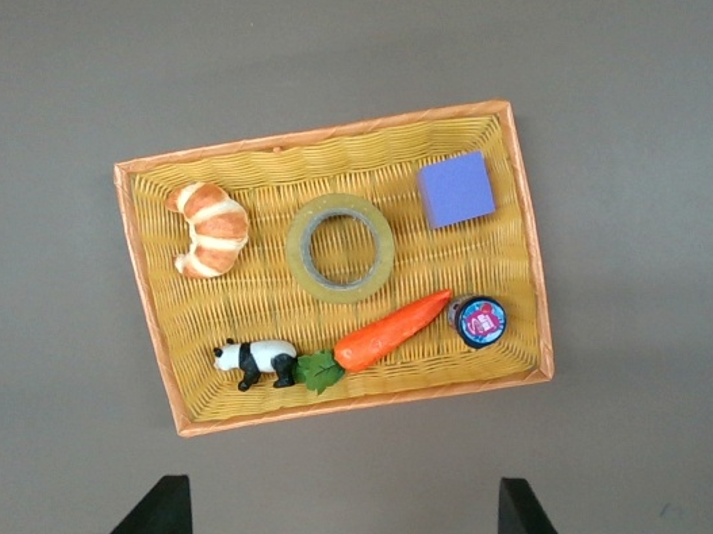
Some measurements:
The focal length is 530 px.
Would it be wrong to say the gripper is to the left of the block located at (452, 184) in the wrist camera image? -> no
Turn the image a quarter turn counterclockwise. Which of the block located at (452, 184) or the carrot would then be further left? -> the block
